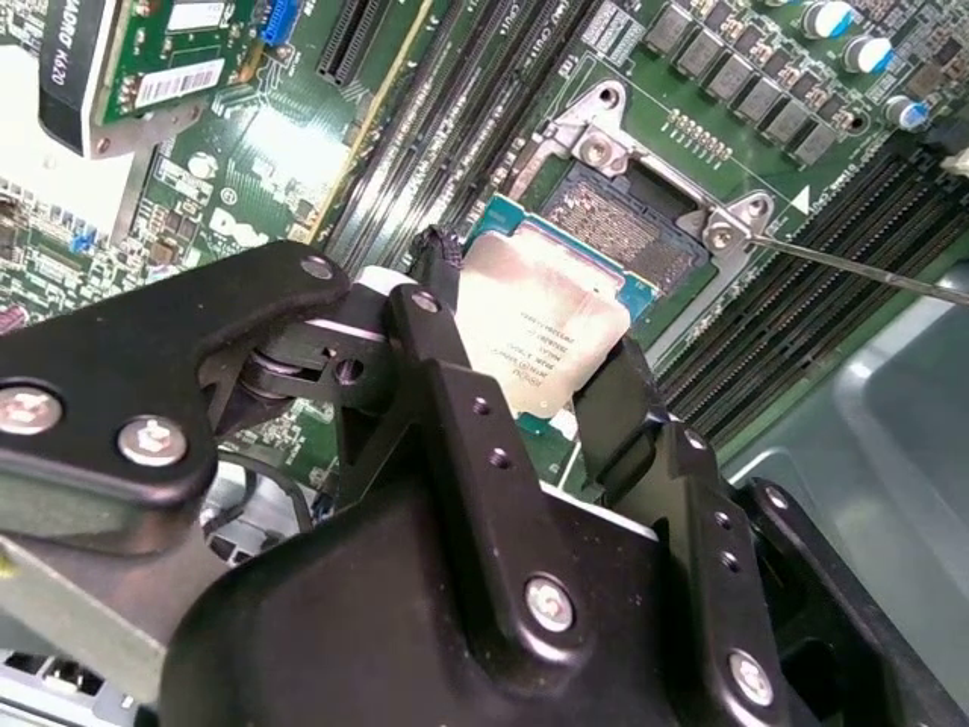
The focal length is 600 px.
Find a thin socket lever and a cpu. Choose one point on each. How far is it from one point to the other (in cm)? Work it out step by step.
Thin socket lever: at (863, 271), depth: about 13.9 cm
Cpu: at (541, 326), depth: about 14.8 cm
Gap across the image: about 7.6 cm
Depth gap = 14.8 - 13.9 = 0.9 cm
Straight-line distance = sqrt(gap across the image^2 + depth gap^2) = sqrt(7.6^2 + 0.9^2) = 7.7 cm
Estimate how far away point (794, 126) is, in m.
0.161
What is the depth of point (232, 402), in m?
0.101
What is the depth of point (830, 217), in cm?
17.6
